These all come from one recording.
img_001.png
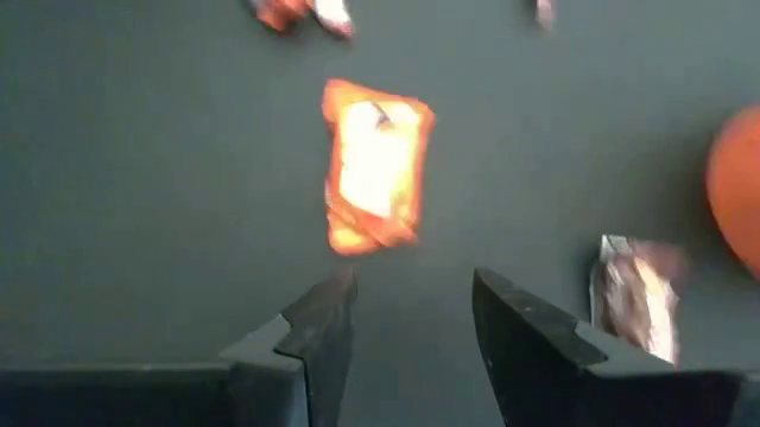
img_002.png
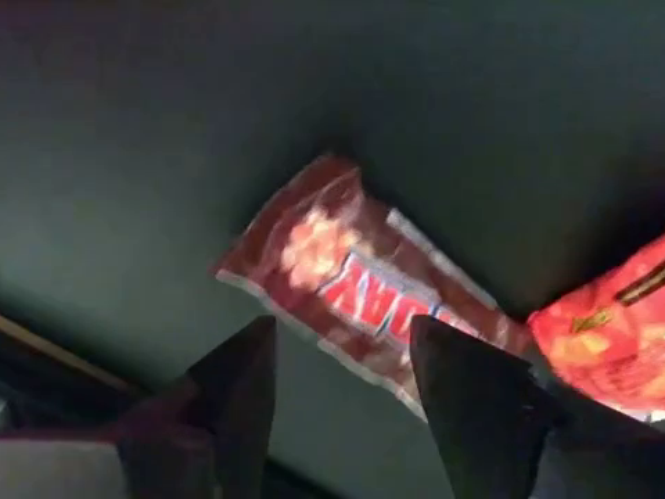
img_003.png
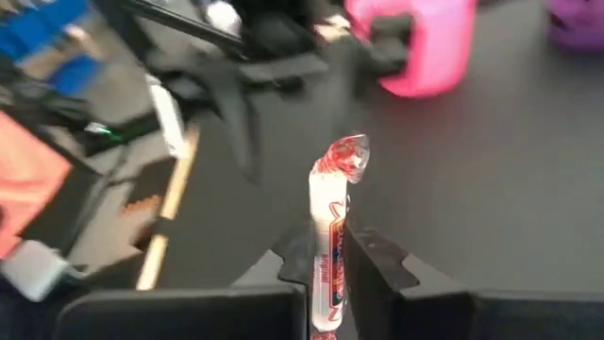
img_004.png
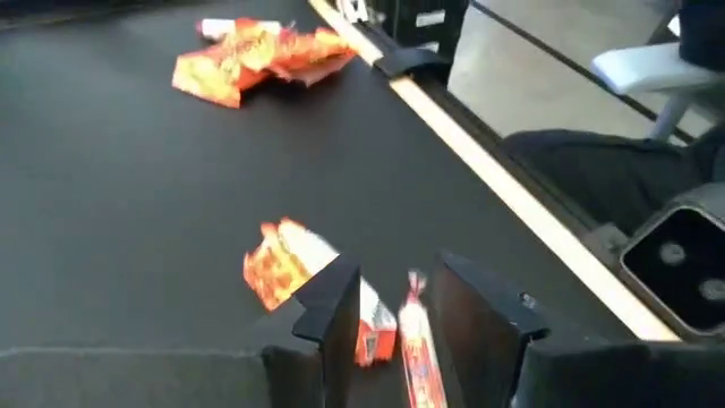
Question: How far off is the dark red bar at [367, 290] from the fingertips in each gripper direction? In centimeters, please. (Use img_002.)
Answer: Measured from the fingertips in the gripper frame, the dark red bar at [367, 290] lies 0.8 centimeters to the right, 0.7 centimeters up and 1.0 centimeters forward.

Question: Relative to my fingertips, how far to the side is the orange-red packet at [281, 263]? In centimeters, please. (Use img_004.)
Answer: The lateral move that lines the hand up with the orange-red packet at [281, 263] is 4.5 centimeters to the left.

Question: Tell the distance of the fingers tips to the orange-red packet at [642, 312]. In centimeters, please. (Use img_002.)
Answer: Distance from the claw tips to the orange-red packet at [642, 312] is estimated at 7.9 centimeters.

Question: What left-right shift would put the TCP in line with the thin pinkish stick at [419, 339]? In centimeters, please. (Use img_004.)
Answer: Measured left/right from the fingertips, the thin pinkish stick at [419, 339] sits 1.1 centimeters to the right.

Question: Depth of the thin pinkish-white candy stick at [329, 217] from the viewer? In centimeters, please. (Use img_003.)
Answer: The depth of the thin pinkish-white candy stick at [329, 217] is 9.9 centimeters.

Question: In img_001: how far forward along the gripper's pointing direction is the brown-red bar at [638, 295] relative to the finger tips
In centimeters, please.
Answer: Counting only the direction the gripper points, the brown-red bar at [638, 295] is ahead of the jaw tips by 6.0 centimeters.

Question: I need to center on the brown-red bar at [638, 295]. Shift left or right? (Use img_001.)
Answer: The lateral correction needed for the brown-red bar at [638, 295] is to the right.

